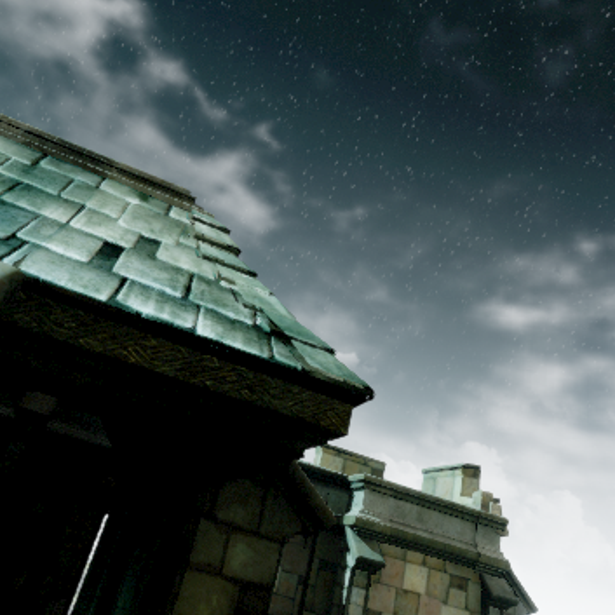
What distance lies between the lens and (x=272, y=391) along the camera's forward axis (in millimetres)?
3004

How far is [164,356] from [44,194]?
62.6 inches

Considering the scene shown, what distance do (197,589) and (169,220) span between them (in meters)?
2.76

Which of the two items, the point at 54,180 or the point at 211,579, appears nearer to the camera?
the point at 54,180

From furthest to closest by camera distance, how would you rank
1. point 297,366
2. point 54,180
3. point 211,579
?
point 211,579
point 54,180
point 297,366

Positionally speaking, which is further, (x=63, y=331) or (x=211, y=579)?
(x=211, y=579)

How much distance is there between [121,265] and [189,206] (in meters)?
1.24

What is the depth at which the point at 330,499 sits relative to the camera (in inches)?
588

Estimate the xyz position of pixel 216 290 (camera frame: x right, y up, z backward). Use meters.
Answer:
(-0.58, 0.12, -3.52)

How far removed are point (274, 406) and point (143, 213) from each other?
1856 millimetres

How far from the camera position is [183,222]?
413 cm

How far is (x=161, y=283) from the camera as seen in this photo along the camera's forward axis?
10.6ft

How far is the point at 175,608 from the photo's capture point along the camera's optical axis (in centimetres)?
427

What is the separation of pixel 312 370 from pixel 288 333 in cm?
35

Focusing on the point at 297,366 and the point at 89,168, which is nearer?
the point at 297,366

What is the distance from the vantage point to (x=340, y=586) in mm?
13689

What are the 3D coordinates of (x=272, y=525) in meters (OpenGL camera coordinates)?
(-0.29, -1.74, -4.69)

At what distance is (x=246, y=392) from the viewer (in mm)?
2952

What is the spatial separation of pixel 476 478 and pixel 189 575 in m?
14.4

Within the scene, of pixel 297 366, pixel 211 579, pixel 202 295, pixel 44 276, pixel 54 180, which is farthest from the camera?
pixel 211 579

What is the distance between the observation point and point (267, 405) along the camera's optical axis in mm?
2971

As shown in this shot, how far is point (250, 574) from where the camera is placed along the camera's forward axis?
4.53m

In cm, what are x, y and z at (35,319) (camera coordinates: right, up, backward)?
(-131, -5, -269)
